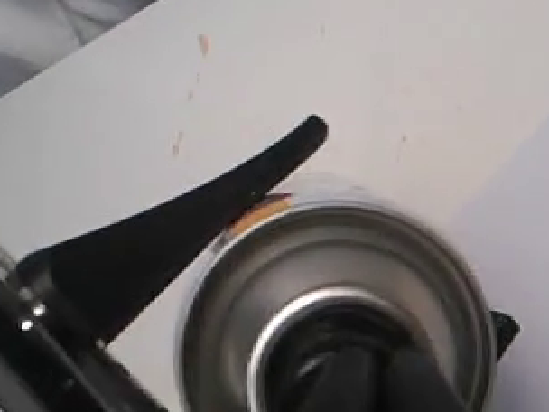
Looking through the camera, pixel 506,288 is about 27.8cm away.
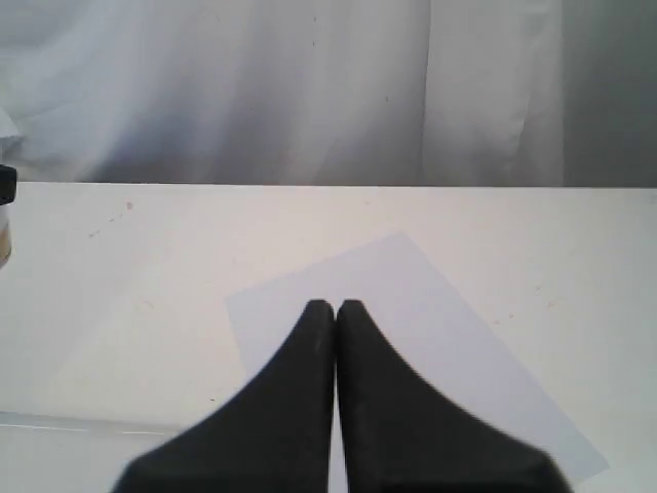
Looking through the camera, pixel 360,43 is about 62.1cm away.
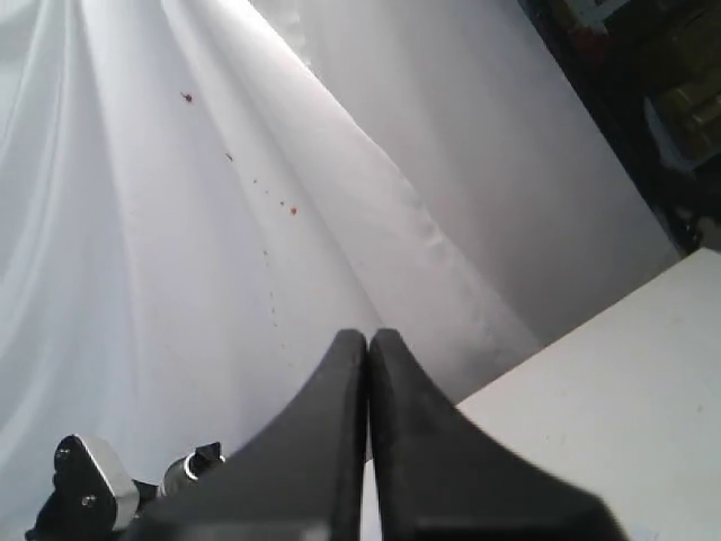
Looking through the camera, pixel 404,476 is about 6.3cm away.
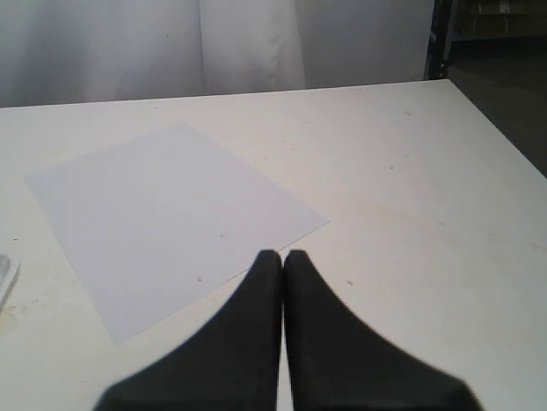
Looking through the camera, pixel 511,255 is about 36.6cm away.
